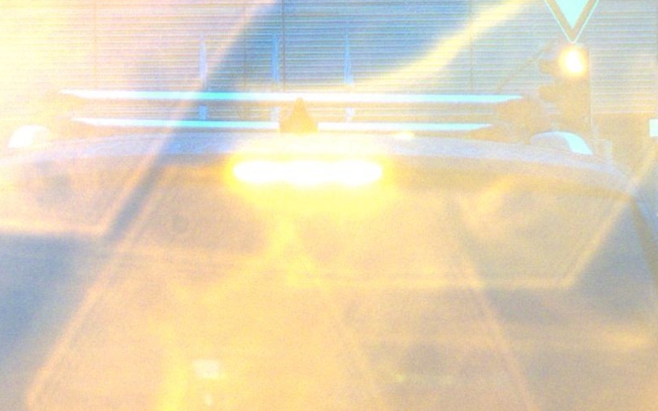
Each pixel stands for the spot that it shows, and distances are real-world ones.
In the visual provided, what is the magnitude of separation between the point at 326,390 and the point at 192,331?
24 centimetres

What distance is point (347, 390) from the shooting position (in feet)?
15.6

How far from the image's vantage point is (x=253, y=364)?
470 cm

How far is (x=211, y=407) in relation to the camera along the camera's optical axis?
472cm

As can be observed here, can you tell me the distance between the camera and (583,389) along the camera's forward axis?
475 centimetres

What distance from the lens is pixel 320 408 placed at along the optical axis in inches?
187

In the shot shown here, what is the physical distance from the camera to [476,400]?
472 centimetres

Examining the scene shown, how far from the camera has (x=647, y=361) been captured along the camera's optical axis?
4.78 meters

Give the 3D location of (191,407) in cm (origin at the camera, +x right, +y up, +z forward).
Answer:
(-23, -33, 474)

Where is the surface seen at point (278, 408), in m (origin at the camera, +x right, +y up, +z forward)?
(-0.08, -0.34, 4.76)

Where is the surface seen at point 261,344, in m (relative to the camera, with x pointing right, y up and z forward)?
(-0.11, -0.23, 4.77)

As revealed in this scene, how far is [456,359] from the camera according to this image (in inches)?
188

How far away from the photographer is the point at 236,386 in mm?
4725
